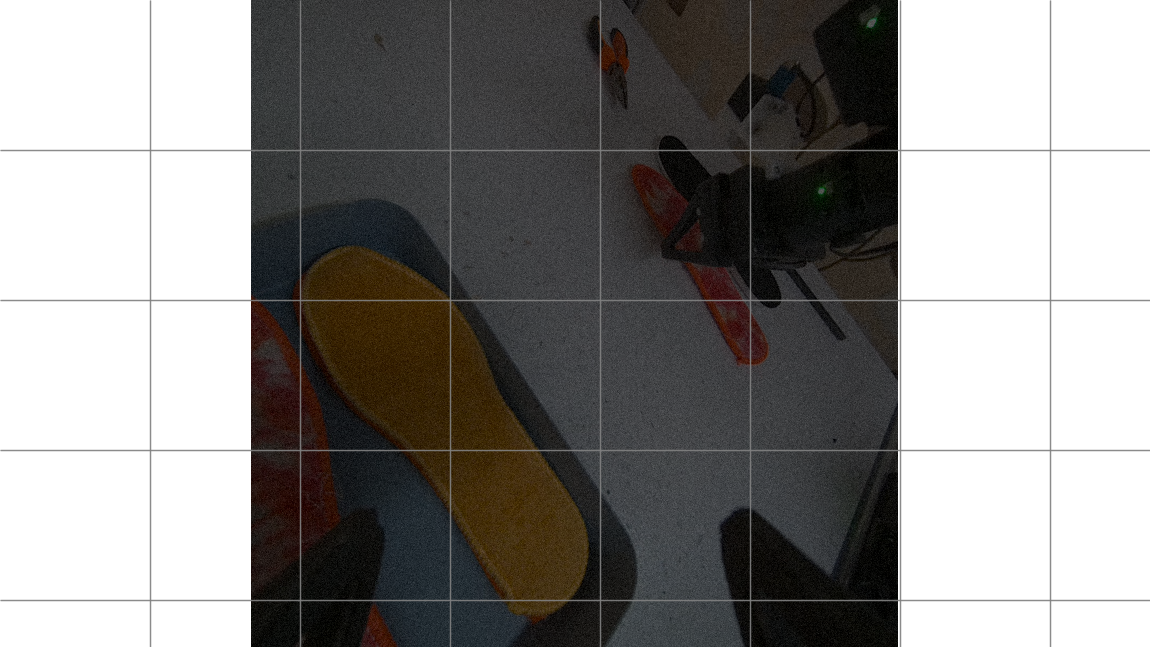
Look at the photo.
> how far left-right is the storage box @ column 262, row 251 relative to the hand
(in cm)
16.0 to the left
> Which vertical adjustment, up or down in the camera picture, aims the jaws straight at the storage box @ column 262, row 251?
up
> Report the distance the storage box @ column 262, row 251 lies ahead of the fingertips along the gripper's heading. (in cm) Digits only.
13.0
